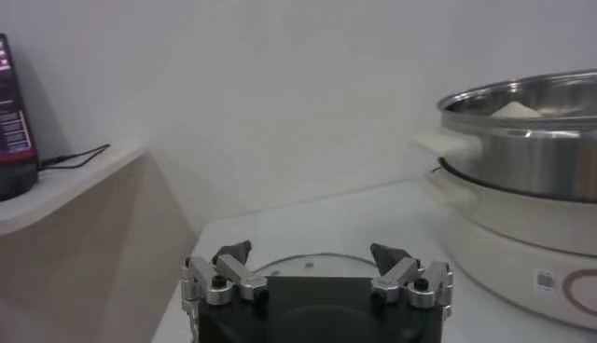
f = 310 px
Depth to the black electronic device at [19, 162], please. The distance between the lens and the black electronic device at [19, 162] is 58.7 centimeters.
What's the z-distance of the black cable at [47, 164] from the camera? From where the picture was taken, the black cable at [47, 164] is about 61.4 centimeters away.
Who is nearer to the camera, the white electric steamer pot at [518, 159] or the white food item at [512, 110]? Of the white electric steamer pot at [518, 159] and the white food item at [512, 110], the lower depth value goes to the white electric steamer pot.
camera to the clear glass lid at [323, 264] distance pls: From the look of it, the clear glass lid at [323, 264] is 48.1 centimeters from the camera.
